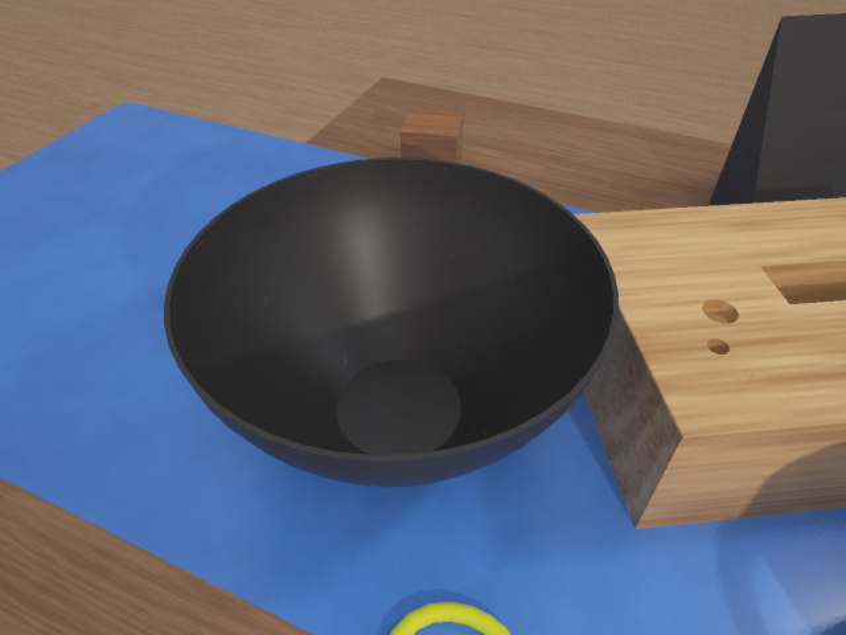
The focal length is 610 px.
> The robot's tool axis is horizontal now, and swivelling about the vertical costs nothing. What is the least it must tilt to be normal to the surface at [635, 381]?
0°
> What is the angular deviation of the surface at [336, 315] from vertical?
41°
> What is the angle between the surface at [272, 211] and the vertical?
13°
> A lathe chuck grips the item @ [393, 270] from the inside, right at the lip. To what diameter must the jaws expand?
0.17 m
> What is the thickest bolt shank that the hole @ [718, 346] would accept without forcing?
0.01 m
